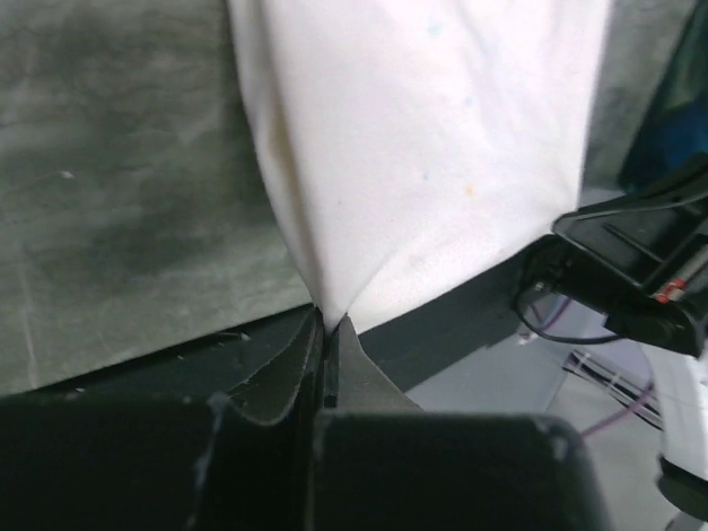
Need to know the nearer one: the surface at column 244, row 254 or the surface at column 557, row 98.
surface at column 244, row 254
How far back from the lens is the surface at column 392, row 215 in centimeters? Digits only.
21.0
What's the depth to the surface at column 213, row 217 in centimeters? Digits only.
18.0
How far is the surface at column 34, row 79 from me, looking through this camera in centimeters? Digits only.
12.2
Where along the depth axis is the surface at column 446, row 145, counting from the camera in centimeters? Digits only.
22.6
Where along the depth axis is the surface at column 41, row 363, counting from the camera in centimeters? Digits only.
15.8
